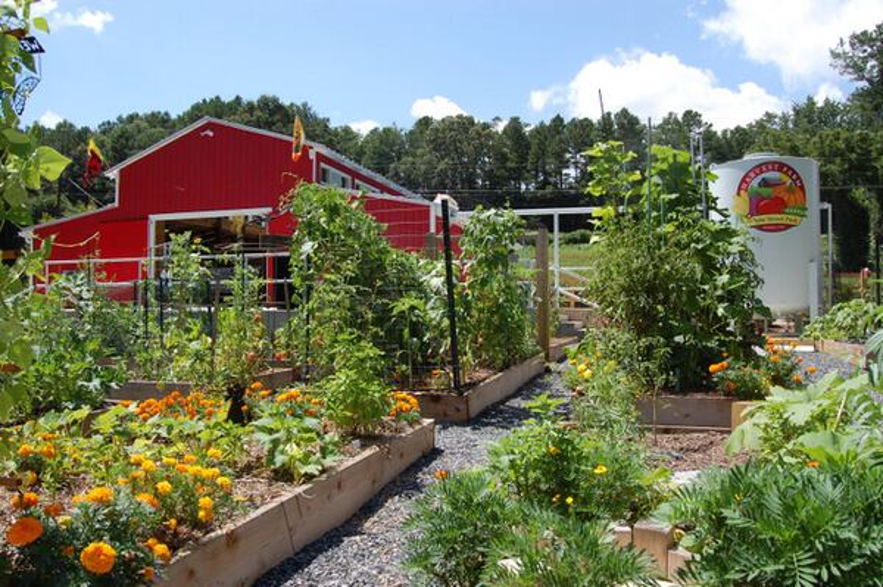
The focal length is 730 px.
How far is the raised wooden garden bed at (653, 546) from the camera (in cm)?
259.4
